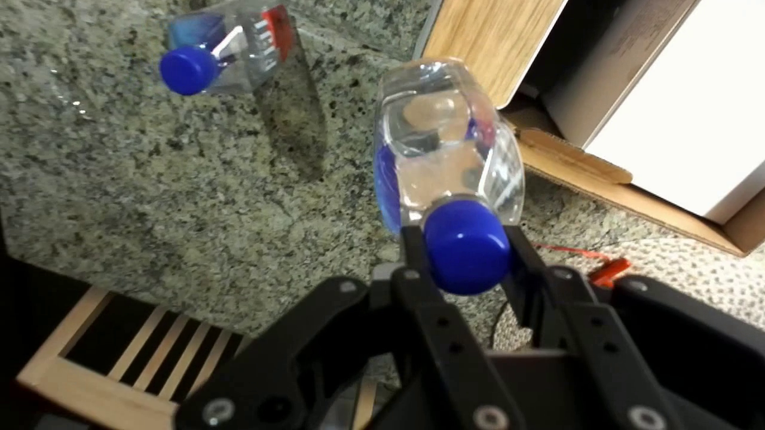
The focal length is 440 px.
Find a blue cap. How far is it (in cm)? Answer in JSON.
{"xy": [466, 237], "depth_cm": 15.1}
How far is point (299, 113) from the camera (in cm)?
48.9
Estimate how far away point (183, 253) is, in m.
0.63
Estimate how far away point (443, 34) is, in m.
0.38
